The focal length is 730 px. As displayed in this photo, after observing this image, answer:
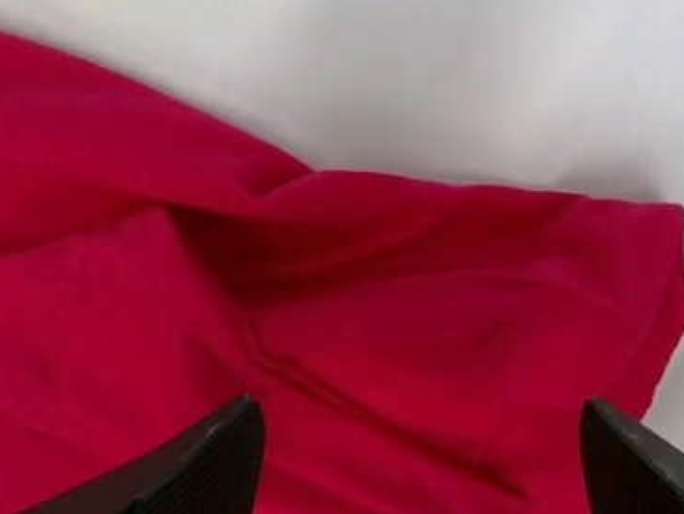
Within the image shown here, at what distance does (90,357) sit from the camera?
0.199 metres

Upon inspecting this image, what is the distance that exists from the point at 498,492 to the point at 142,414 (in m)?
0.108

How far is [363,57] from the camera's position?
0.211 meters

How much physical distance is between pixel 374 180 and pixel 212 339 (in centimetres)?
6.1

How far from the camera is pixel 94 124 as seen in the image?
0.197m

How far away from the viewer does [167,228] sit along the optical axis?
0.631ft

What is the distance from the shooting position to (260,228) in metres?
0.204

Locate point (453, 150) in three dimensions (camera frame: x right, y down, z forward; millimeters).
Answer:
(33, -31, 217)

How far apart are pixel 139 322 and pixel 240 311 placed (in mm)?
26

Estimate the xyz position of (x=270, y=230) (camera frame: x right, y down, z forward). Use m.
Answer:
(-0.019, -0.007, 0.205)

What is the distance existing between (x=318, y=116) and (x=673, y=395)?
5.80 inches

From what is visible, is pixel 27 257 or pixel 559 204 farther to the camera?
pixel 559 204

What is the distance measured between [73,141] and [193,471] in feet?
0.381

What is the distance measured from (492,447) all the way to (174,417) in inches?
3.80

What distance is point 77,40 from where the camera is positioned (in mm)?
205

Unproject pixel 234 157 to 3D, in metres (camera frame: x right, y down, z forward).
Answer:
(-0.028, -0.026, 0.202)

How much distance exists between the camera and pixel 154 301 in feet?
0.639

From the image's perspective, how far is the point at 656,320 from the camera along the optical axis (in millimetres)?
210

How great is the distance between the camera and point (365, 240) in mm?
211
